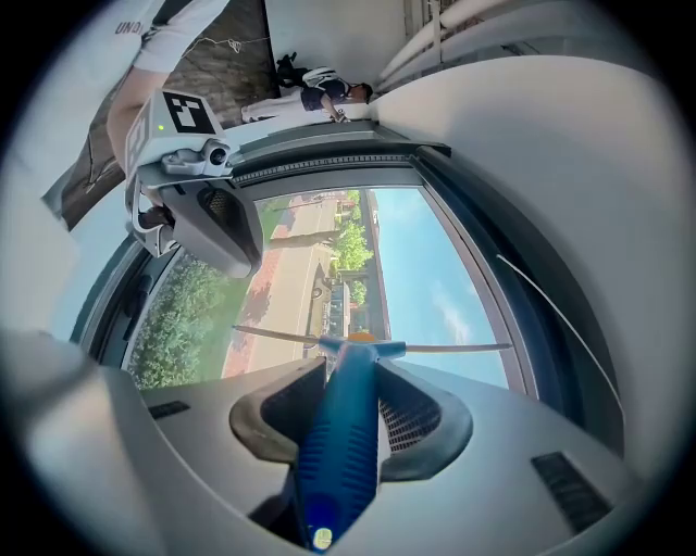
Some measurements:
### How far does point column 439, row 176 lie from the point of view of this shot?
I'd estimate 27.7 centimetres.

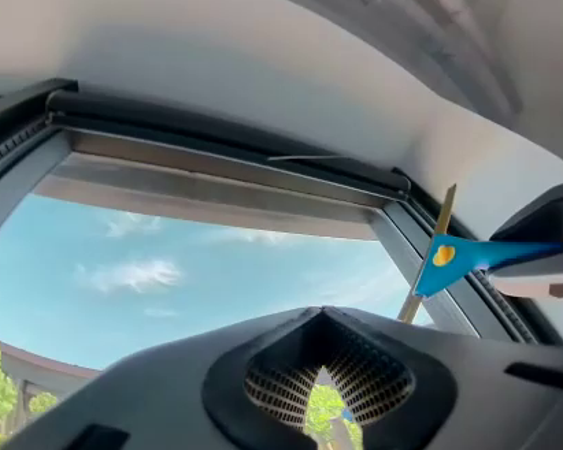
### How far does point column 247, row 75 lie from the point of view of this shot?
I'd estimate 36.7 centimetres.

